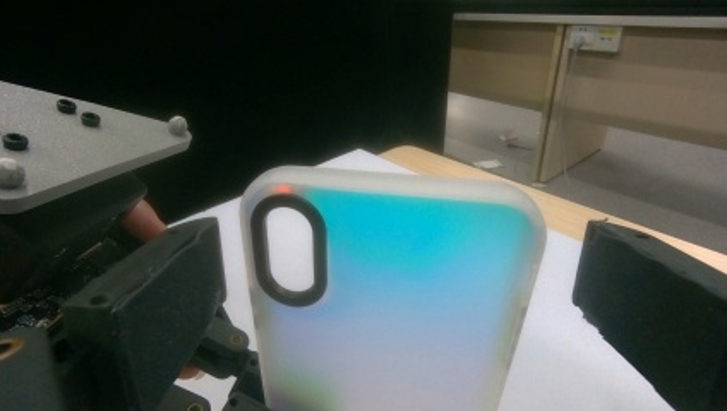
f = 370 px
- pixel <81, 43> camera range: 0.67 metres
- pixel <587, 19> range from camera: 1.32 metres
- range to pixel <516, 379>: 0.24 metres
- depth at pixel <264, 144>: 1.11 metres
- distance from camera to pixel <316, 83>: 1.26 metres
- measured depth of pixel <576, 84>: 1.46 metres
- pixel <379, 108> depth from viewpoint: 1.57 metres
